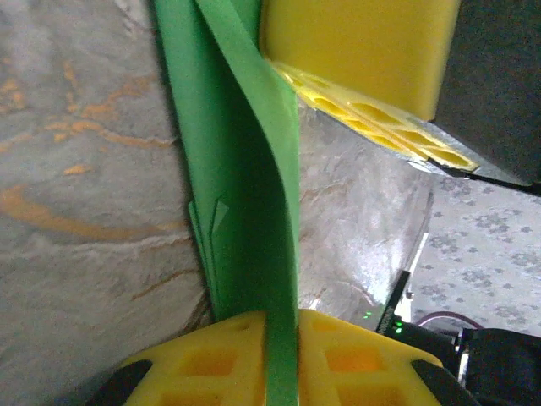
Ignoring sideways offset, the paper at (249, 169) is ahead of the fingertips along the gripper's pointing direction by 0.2 in.
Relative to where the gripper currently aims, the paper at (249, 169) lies 0.3 in to the left and 1.8 in up.
